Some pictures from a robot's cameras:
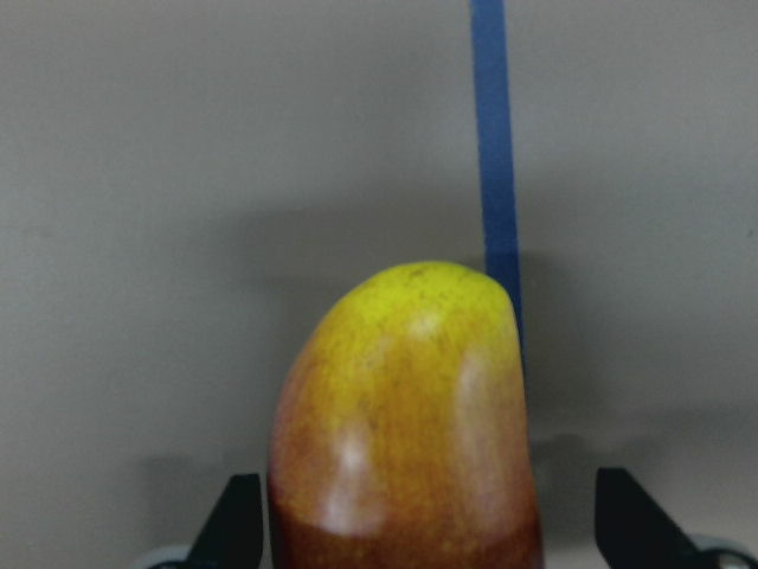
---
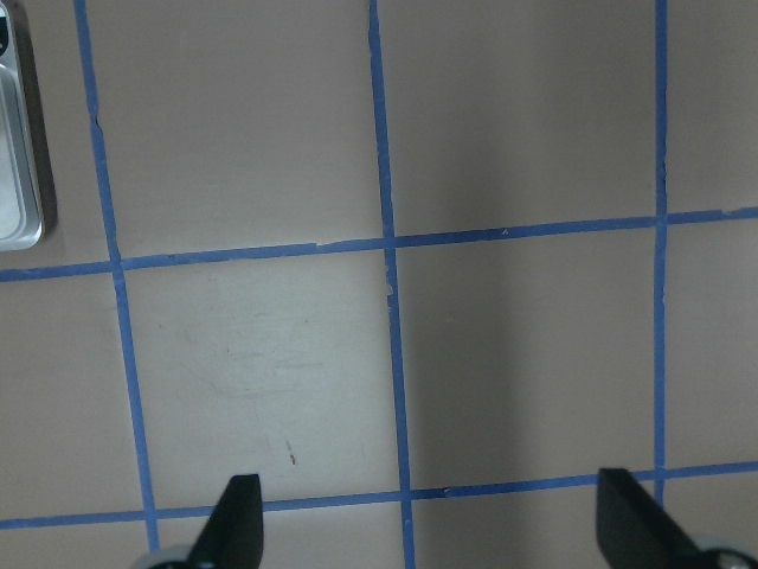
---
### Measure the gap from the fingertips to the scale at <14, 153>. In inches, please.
17.4 in

